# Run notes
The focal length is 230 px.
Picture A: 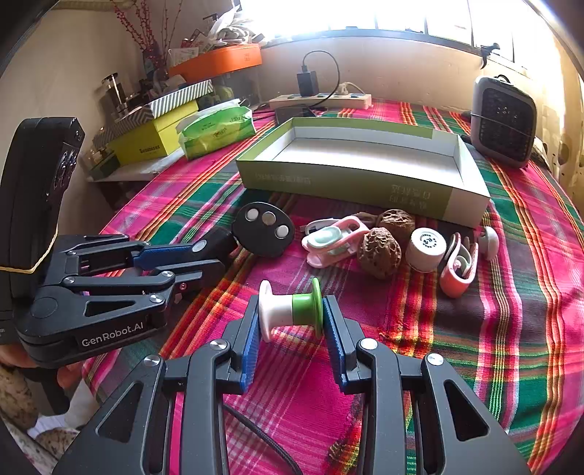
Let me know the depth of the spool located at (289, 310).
That's 10.7 centimetres.
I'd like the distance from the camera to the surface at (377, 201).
About 18.0 centimetres.
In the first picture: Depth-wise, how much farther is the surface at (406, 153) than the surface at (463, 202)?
I'd say 10.5 centimetres.
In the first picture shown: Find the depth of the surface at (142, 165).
It's about 43.3 centimetres away.
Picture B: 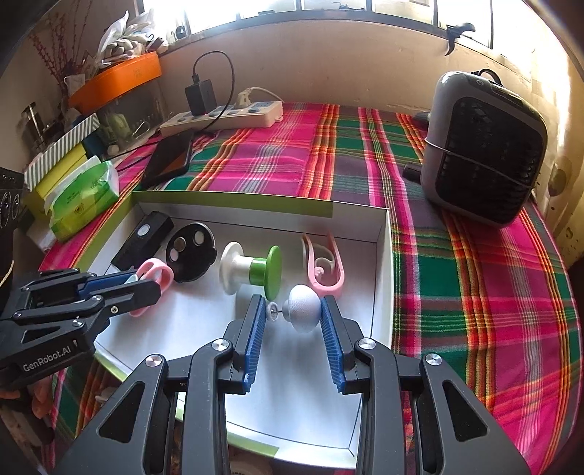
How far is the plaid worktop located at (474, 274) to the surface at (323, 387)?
The distance is about 14.4 centimetres.
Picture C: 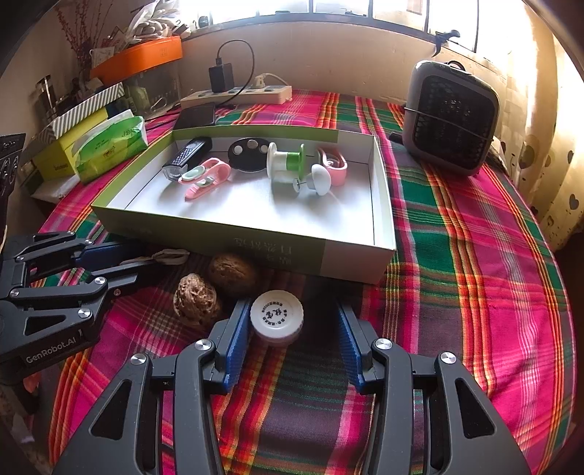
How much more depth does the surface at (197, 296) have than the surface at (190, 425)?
Approximately 6.3 centimetres.
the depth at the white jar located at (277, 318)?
The white jar located at (277, 318) sits about 10.5 centimetres away.
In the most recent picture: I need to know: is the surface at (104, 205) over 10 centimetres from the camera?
yep
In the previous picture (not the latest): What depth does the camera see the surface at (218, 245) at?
Close to 17.4 centimetres.
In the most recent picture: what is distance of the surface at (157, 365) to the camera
Roughly 6.5 centimetres from the viewpoint.
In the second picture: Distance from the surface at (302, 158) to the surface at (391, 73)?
About 31.5 centimetres, straight-line.
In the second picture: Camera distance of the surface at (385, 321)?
9.9 centimetres, roughly.
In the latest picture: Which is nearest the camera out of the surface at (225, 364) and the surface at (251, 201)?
Pretty sure it's the surface at (225, 364).
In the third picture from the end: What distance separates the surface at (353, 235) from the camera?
The camera is 14.2 centimetres from the surface at (353, 235).
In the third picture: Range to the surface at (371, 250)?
Depth: 10.9 centimetres.
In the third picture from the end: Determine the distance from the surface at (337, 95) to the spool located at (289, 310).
roughly 52.3 centimetres
